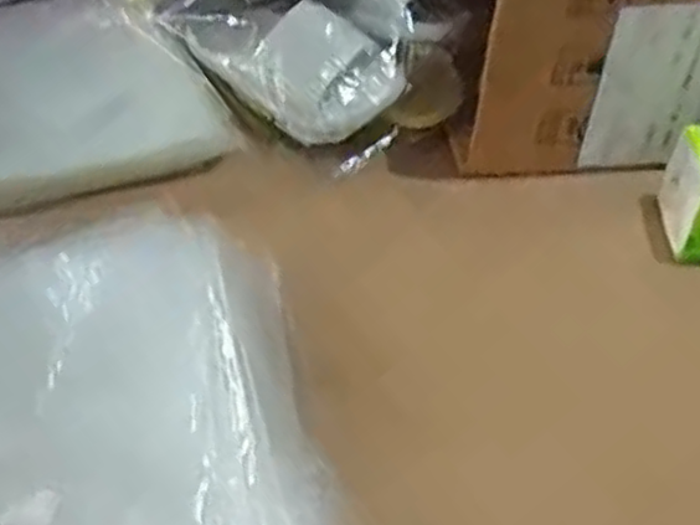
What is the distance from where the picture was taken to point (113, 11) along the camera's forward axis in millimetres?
912

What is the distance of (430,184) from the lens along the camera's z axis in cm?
81.8

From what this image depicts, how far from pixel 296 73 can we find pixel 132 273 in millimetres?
281

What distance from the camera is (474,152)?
780mm

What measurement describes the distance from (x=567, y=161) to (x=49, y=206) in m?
0.481

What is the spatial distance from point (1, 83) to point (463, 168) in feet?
1.567

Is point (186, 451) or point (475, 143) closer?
point (186, 451)

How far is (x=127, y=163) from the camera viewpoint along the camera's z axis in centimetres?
78.4

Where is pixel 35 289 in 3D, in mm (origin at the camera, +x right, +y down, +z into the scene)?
(-248, 22, 628)

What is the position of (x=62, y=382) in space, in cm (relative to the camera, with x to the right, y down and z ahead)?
(-20.0, 8.4, 55.8)

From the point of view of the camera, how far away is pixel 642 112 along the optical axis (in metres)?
0.768

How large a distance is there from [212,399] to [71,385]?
10.4cm

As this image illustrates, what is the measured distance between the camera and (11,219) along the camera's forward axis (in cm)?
74.4

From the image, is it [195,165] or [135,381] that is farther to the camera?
[195,165]

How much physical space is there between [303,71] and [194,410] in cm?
38.4

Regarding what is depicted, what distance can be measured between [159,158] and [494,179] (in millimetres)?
315

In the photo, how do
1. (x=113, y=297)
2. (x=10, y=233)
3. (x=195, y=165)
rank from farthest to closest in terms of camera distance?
(x=195, y=165) > (x=10, y=233) > (x=113, y=297)

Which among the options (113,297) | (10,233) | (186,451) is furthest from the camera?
(10,233)

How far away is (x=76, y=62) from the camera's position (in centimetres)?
86.6

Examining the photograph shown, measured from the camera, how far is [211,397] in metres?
0.540

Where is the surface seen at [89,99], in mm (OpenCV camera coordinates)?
(-277, -174, 854)

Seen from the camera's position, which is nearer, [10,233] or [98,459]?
[98,459]

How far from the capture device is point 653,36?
0.719 m
